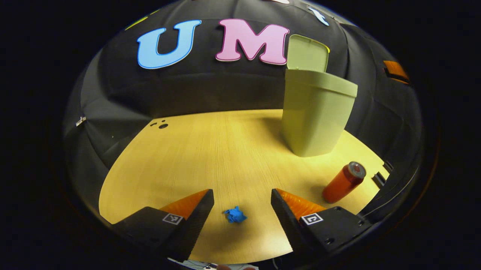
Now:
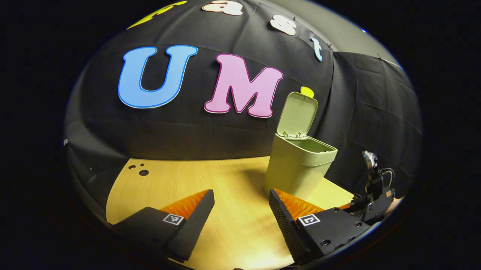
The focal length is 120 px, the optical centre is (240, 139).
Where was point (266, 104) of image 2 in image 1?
[278, 52]
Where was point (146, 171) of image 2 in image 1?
[165, 125]
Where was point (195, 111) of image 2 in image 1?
[208, 64]
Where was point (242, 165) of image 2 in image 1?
[260, 114]
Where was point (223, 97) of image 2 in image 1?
[232, 48]
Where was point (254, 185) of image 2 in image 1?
[271, 131]
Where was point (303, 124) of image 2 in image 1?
[318, 65]
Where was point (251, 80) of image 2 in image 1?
[256, 34]
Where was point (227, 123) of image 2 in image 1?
[239, 70]
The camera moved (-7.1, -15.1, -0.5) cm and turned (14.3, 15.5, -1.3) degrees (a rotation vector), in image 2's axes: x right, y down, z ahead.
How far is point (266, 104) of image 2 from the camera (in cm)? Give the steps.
Match in image 1: (278, 52)
Lens distortion: too large to triangulate
Depth by eye: about 57.2 cm
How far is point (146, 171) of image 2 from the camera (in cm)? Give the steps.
Match in image 1: (165, 125)
Lens distortion: too large to triangulate
Depth by eye: about 43.0 cm
